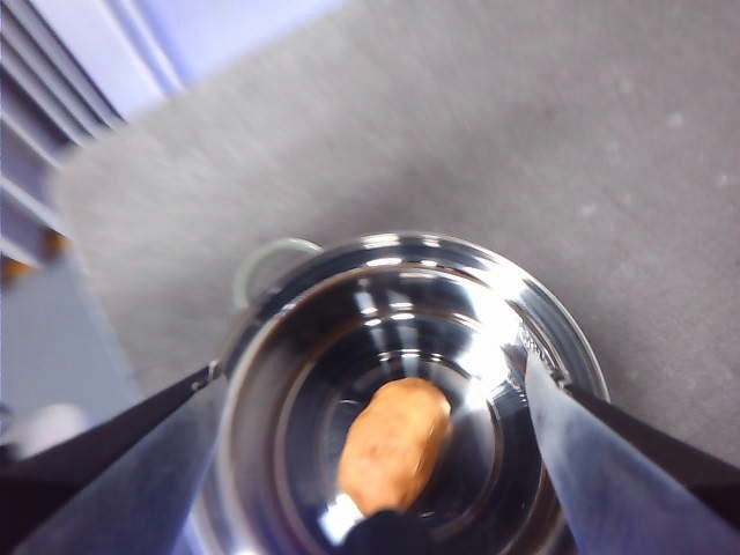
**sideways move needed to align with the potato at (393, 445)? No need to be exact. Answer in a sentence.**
Laterally, the potato at (393, 445) lies away from the gripper tips by 9mm to the right.

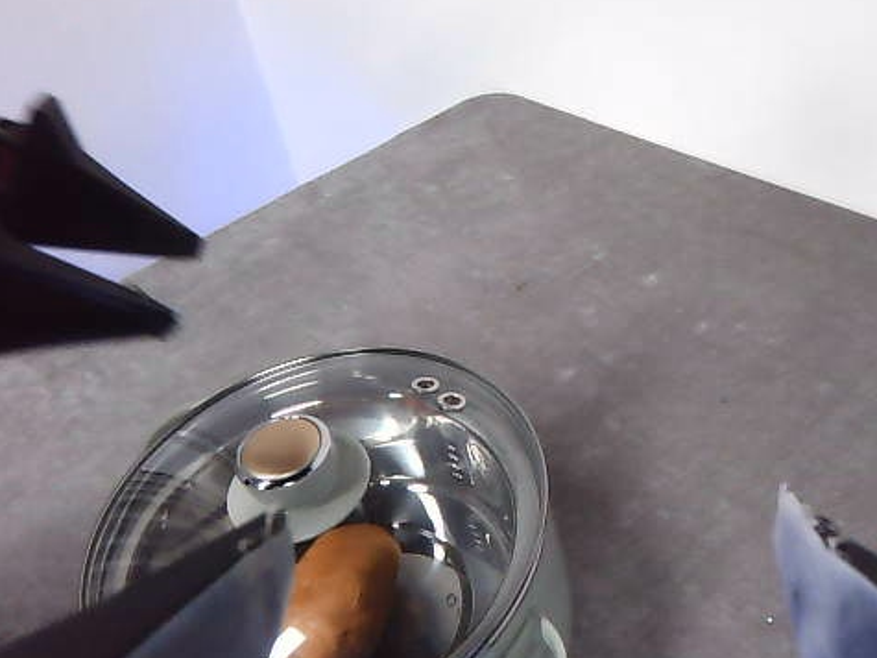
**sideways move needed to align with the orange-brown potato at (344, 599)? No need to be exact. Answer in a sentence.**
Laterally, the orange-brown potato at (344, 599) lies away from the gripper tips by 101mm to the left.

